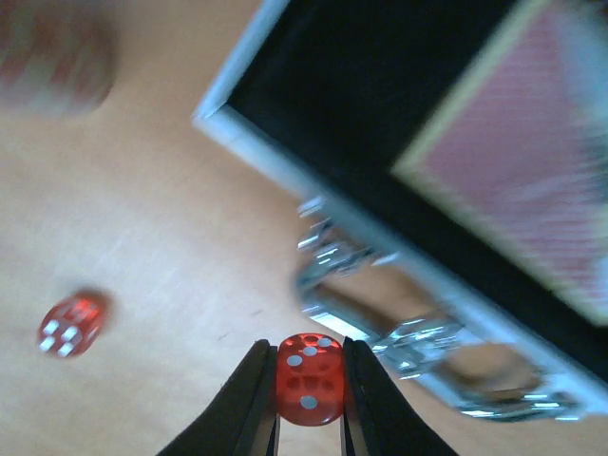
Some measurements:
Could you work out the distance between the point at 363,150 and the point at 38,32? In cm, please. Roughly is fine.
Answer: 9 cm
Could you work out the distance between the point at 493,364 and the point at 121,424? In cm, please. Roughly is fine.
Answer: 16 cm
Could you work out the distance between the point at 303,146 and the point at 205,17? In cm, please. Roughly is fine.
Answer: 6 cm
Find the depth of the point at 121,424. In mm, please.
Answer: 163 mm
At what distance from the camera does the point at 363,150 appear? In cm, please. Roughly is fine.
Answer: 12 cm
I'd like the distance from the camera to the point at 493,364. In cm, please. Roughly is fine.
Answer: 15 cm
